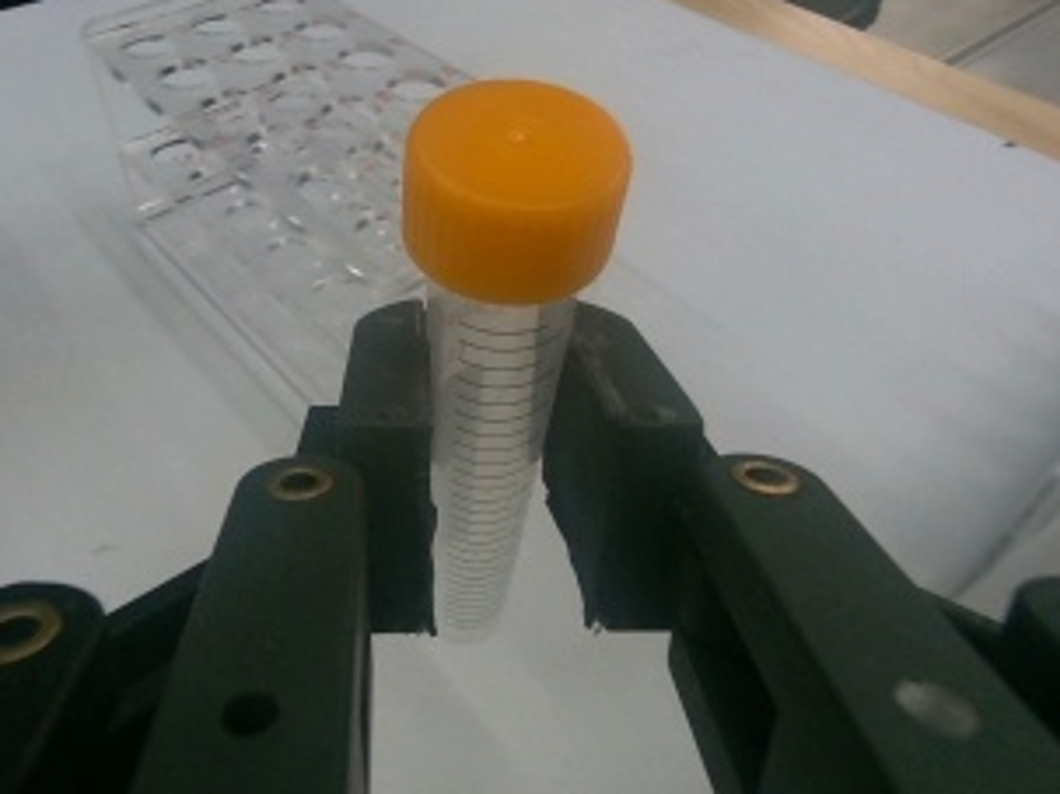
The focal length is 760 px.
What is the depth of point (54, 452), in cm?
21.5
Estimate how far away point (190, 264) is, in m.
0.267
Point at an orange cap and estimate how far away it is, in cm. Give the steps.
Pixel: (519, 148)
Endpoints: (404, 192), (624, 192)
Apparent span = 624 − 404 = 220 px
Real span ≈ 1.8 cm
Depth = focal length × real span ÷ apparent span = 760 × 1.8 ÷ 220 = 6.2 cm
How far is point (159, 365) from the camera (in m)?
0.238
